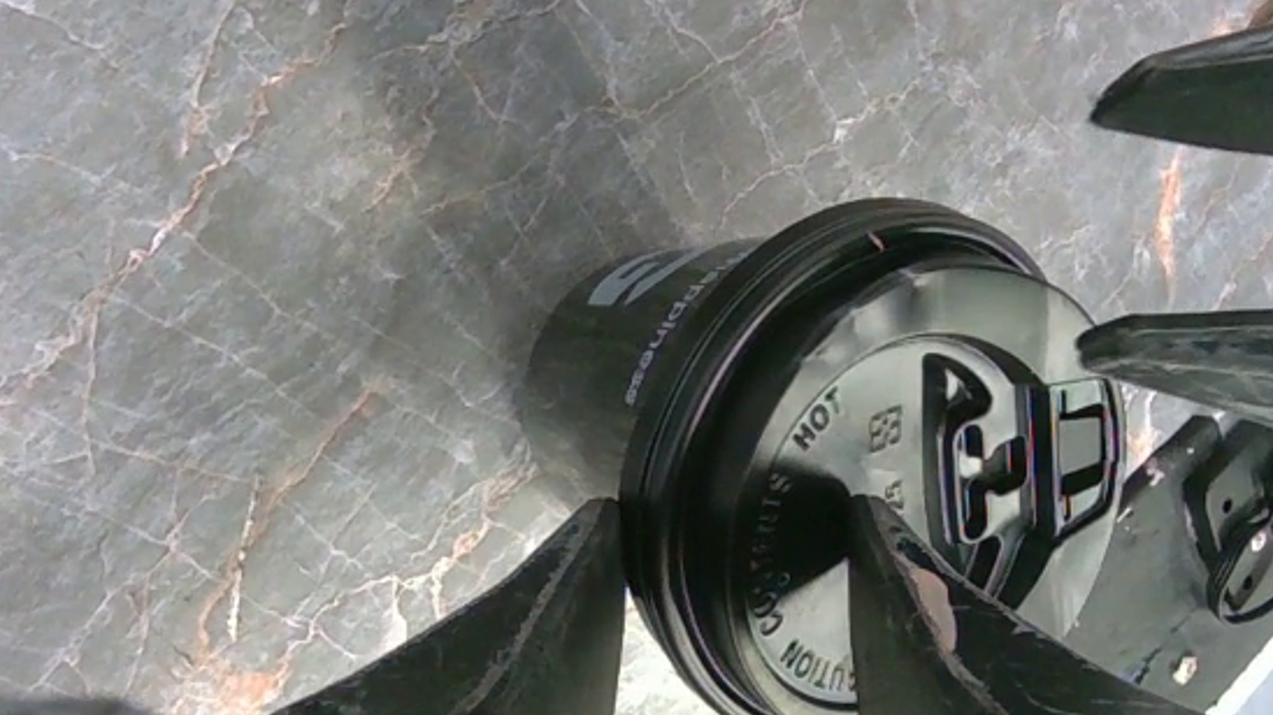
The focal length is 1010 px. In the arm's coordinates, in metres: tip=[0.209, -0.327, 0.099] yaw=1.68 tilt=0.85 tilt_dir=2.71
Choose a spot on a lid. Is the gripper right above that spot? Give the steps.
Lid: pixel (907, 465)
Where the gripper would land: (732, 522)
Error right in the image ≈ 0.026 m
Error up in the image ≈ 0.007 m
Image right, in the arm's axes = (cos(yaw), sin(yaw)) = (cos(1.68), sin(1.68)) = (-0.109, 0.994)
Image up, in the arm's axes = (-sin(yaw), cos(yaw)) = (-0.994, -0.109)
Move = error right · image right + error up · image up = 0.026 · (-0.109, 0.994) + 0.007 · (-0.994, -0.109) = (-0.010, 0.025) m
Goal = tip + move = (0.209, -0.327) + (-0.010, 0.025) = (0.199, -0.302) m
Distance to move = √((-0.010)² + 0.025²) = 0.027 m
Lined up (within 0.02 m)? 0.027 ≥ 0.02, so no
